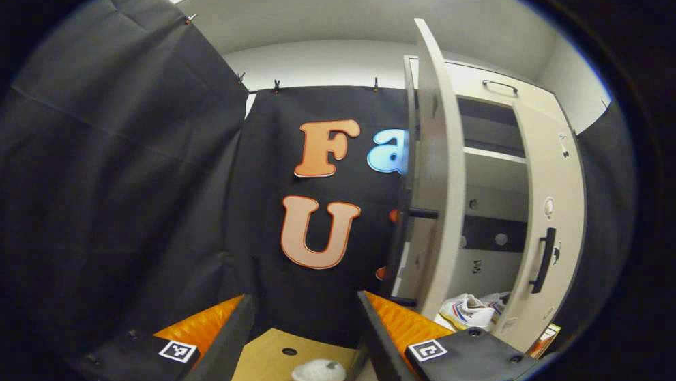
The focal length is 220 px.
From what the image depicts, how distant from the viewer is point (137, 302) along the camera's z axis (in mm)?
350

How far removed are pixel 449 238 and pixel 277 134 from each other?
38.39 inches

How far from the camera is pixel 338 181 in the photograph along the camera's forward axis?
2.912 ft

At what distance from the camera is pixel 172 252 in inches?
20.92

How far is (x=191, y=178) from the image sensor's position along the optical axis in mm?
616

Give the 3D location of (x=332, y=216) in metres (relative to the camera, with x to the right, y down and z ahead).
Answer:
(-0.020, 0.114, 0.856)

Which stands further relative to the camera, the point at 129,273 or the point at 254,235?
the point at 254,235

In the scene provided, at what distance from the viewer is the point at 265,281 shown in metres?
0.860

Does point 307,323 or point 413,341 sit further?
point 307,323

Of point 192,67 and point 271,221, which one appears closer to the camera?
point 192,67

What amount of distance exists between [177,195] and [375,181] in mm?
729

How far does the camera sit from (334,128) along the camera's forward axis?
37.96 inches

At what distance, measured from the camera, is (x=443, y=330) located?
0.272 feet

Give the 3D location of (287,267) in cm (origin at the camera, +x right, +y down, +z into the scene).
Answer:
(-20.6, 37.0, 85.3)

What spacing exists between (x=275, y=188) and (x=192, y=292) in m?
0.599

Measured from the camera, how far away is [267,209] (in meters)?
0.902

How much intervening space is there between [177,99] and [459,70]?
0.856 metres

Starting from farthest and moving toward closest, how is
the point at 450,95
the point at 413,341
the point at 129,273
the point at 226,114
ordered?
the point at 226,114, the point at 129,273, the point at 450,95, the point at 413,341

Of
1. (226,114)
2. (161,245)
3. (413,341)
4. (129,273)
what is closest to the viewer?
(413,341)

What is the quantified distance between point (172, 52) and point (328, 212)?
899 millimetres

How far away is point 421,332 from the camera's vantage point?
8.5cm

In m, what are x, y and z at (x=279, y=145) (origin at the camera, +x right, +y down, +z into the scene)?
(-0.267, -0.241, 0.965)

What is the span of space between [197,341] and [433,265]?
0.587 ft
